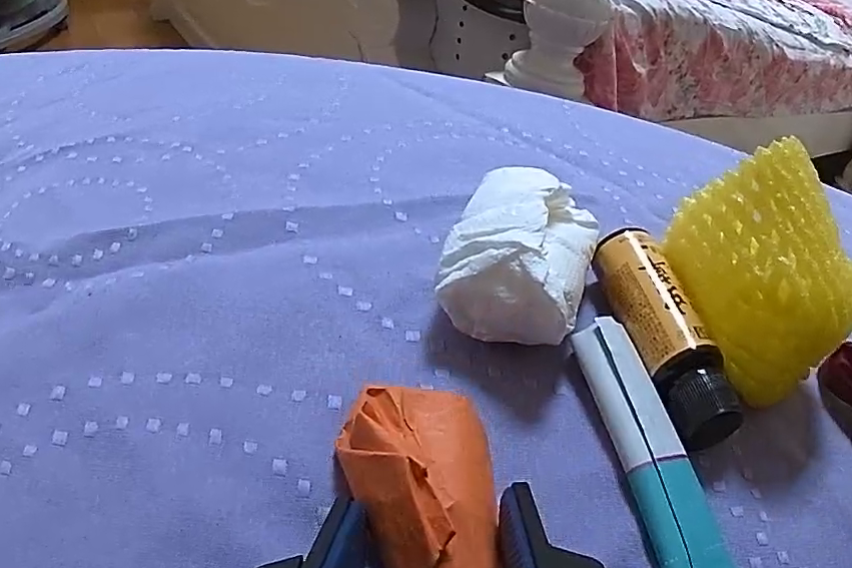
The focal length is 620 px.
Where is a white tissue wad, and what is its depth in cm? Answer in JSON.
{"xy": [513, 270], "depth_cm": 15.2}
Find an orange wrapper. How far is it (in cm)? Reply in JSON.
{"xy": [412, 452], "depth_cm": 12.2}
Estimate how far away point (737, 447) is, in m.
0.16
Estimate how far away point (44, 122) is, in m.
0.22
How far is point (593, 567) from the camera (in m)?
0.09
